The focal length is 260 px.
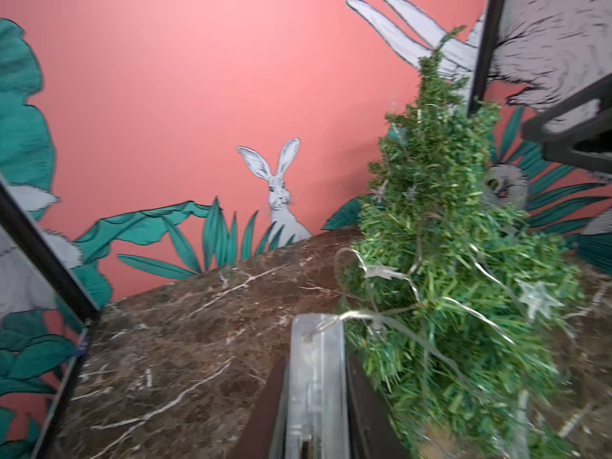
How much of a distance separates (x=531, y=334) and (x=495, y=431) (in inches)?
3.10

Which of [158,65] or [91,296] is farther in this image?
[91,296]

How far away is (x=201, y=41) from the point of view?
20.66 inches

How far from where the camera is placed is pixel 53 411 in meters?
0.523

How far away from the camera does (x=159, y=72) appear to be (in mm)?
522

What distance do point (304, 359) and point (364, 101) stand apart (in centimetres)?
73.8

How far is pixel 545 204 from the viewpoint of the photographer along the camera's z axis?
2.273ft

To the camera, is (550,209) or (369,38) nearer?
(369,38)

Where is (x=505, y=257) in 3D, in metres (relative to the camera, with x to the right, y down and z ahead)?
(0.152, 0.020, 0.189)

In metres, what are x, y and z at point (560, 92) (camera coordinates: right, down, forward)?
(0.623, -0.313, 0.594)

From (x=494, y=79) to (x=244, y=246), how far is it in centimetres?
87.3

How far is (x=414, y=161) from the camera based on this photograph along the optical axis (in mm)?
497

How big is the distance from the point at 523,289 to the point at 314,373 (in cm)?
18.2

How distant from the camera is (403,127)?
19.38 inches

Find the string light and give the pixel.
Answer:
[387,275]

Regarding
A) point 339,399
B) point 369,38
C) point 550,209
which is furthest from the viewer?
point 550,209

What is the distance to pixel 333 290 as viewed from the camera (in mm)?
611

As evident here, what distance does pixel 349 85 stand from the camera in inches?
26.26
